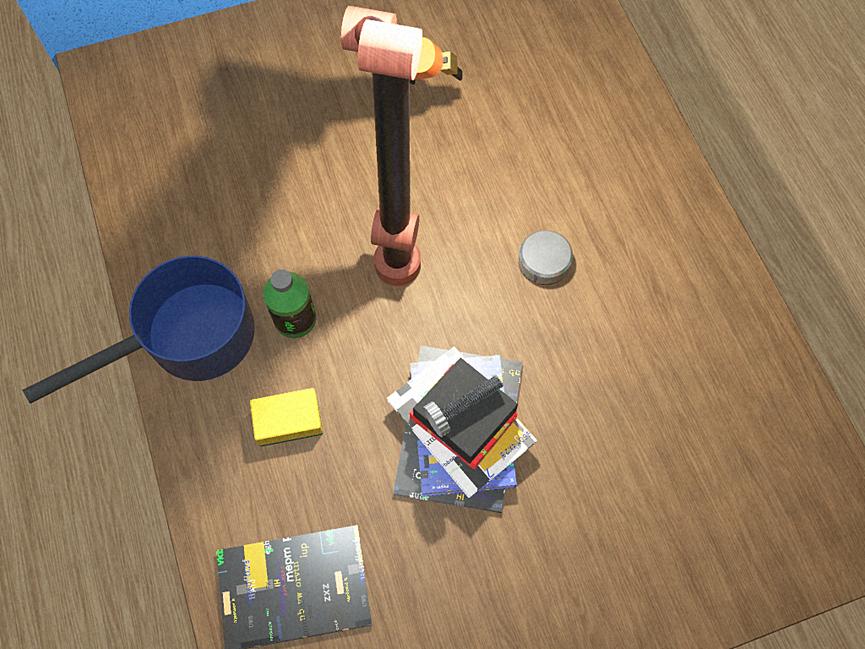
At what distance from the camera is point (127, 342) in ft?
4.26

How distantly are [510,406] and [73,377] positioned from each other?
24.29 inches

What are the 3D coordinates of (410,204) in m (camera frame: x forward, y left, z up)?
(1.498, 0.036, 0.201)

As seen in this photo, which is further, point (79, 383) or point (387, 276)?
point (79, 383)

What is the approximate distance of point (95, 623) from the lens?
2.09 metres

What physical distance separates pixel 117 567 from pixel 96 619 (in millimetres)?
122

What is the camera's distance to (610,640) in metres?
1.24

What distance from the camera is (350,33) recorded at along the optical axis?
116.5 centimetres

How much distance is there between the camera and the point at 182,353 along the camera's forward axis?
4.561ft

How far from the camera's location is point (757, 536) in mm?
1290

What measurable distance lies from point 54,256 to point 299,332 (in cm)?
136.2

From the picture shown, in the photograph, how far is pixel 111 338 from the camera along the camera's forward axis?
2.36 m

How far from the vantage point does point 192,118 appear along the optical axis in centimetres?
156.2

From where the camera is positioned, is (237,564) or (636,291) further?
(636,291)

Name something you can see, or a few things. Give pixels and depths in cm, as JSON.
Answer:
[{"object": "pot", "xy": [176, 324], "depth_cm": 140.9}, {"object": "box", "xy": [471, 420], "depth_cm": 124.4}]

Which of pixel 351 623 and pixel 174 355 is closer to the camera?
pixel 351 623

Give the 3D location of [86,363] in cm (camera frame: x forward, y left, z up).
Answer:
(127.2, 49.0, -5.6)

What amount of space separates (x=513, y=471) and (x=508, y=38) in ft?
2.64
